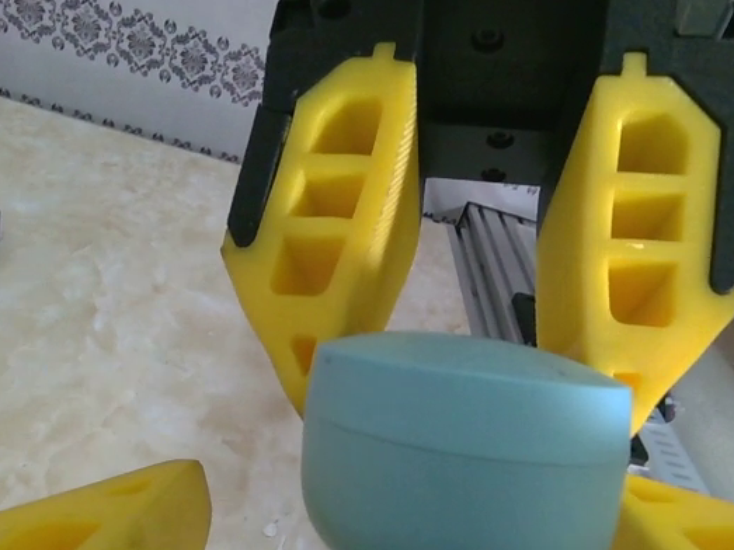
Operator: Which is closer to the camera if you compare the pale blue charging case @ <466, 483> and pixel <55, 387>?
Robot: The pale blue charging case @ <466, 483> is nearer the lens.
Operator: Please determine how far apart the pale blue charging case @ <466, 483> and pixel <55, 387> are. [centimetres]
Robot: Somewhere around 32.2 centimetres.
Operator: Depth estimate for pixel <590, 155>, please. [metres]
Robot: Close to 0.087 metres.
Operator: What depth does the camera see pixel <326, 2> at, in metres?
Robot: Looks like 0.101 metres.
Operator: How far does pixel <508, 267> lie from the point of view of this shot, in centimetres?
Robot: The depth is 61.0 centimetres.
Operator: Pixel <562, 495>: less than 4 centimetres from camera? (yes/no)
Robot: no
